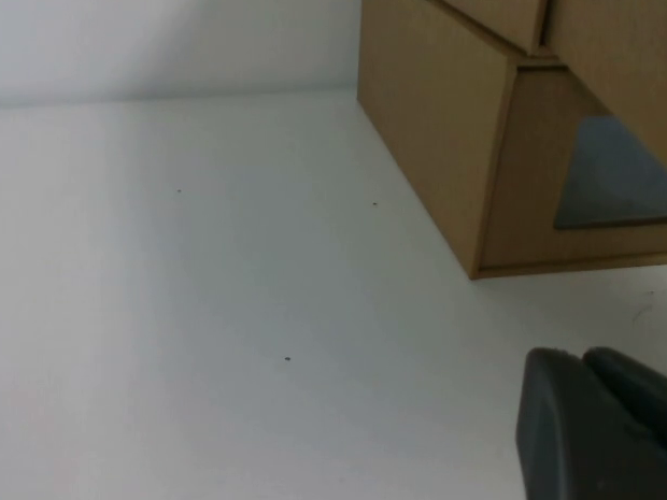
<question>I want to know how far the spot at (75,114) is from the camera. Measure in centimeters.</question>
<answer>59.9</answer>
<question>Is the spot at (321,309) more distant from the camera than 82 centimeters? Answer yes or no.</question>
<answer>no</answer>
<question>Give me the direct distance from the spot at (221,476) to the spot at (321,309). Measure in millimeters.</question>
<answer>120</answer>
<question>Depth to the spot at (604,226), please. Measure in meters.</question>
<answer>0.398</answer>
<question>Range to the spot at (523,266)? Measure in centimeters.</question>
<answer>40.2</answer>
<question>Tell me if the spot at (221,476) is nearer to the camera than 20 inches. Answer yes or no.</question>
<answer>yes</answer>
